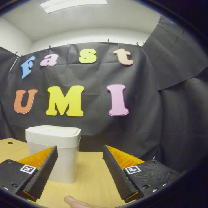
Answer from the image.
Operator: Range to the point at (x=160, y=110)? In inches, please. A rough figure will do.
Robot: 29 inches
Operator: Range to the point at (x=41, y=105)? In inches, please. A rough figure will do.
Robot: 28 inches
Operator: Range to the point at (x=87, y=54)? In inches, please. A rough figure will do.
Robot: 35 inches
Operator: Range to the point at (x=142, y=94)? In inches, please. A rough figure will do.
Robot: 31 inches
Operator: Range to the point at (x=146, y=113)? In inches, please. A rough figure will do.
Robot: 30 inches
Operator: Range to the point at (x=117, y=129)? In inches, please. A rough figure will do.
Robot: 29 inches
